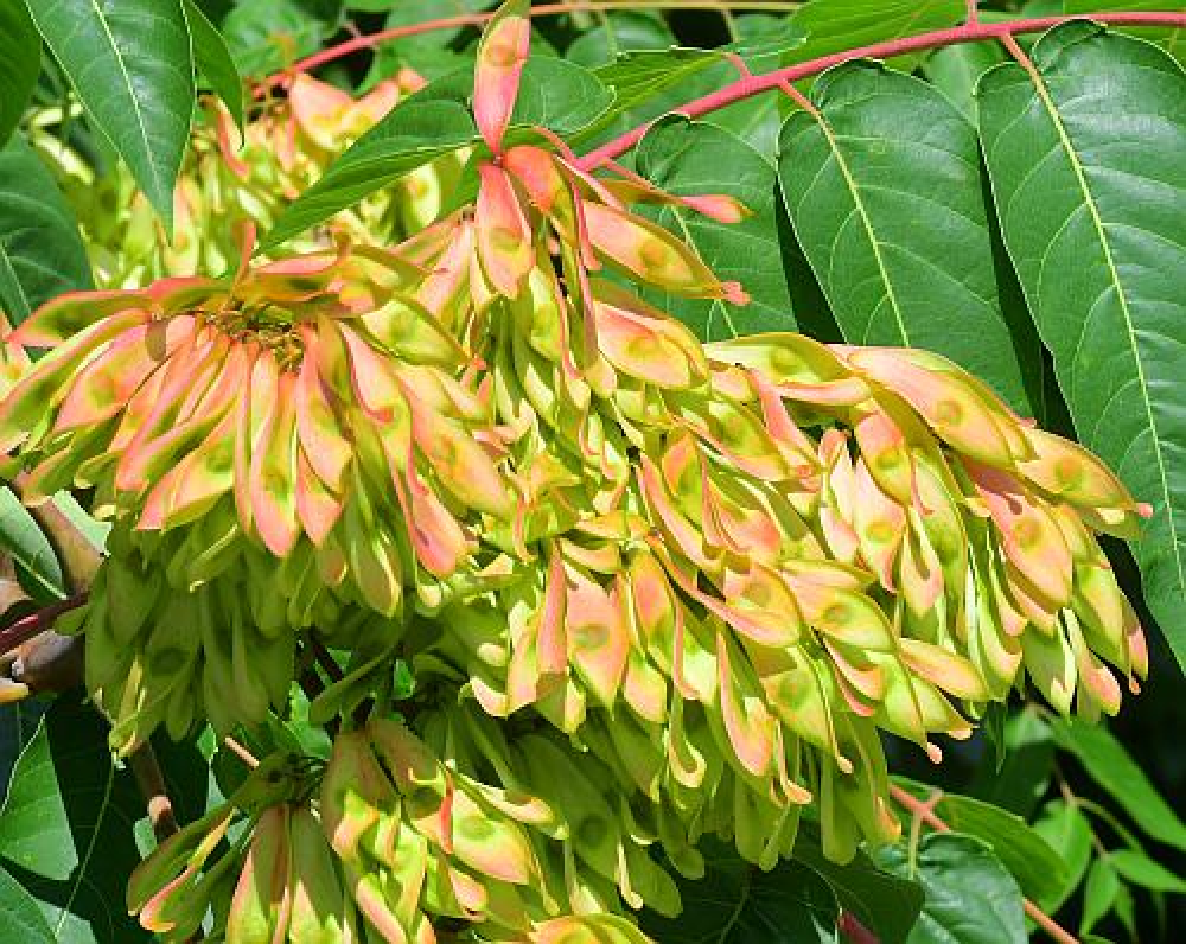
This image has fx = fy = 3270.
The drooping fruit cluster at pixel (x=245, y=186): more than 200 cm from the lens or not? no
How much distance separates the camera from the thin twig at pixel (x=152, y=791)? Use centimetres. No need to be exact. roughly 70 cm
Depth estimate for the surface at (x=665, y=458), please. Use centimetres. No need to be exact. roughly 61 cm
Depth to the green leaflet at pixel (x=902, y=224), please. Use centimetres. No need to be exact. roughly 72 cm
Estimate the distance between the camera and the surface at (x=333, y=504). Use centimetres. No need to be exact. roughly 58 cm
How far away does the surface at (x=186, y=572) sit from the point where this was shot? Use centimetres. No need to be exact. roughly 59 cm
What's the z-distance of the surface at (x=1170, y=198) from the camera? Use centimetres. No need to be exact. roughly 71 cm
